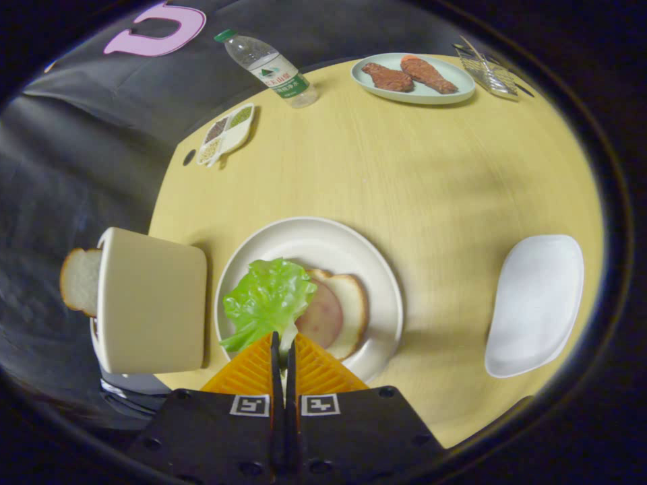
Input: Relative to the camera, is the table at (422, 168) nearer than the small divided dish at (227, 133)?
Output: yep
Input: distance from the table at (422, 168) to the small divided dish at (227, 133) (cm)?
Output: 38.0
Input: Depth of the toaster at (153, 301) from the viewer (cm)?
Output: 20.4
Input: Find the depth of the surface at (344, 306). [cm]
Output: 18.6
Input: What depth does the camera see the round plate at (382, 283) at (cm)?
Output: 18.0
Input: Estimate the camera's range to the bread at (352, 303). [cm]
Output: 18.4
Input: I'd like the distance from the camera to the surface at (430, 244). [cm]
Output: 18.8
